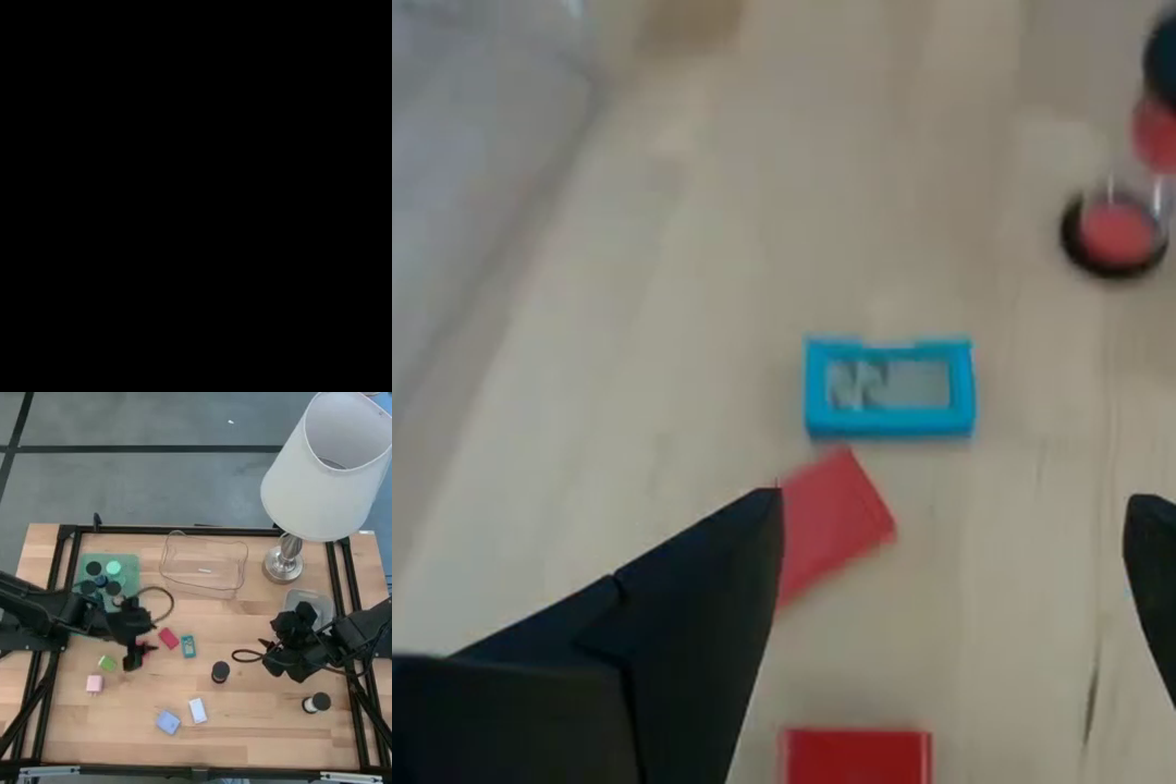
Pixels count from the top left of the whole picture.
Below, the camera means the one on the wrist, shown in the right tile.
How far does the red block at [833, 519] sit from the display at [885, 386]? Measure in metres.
around 0.054 m

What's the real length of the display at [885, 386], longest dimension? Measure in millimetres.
around 62 mm

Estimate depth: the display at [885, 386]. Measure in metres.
around 0.263 m

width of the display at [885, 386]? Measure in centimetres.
around 3.5 cm

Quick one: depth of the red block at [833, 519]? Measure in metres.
around 0.238 m

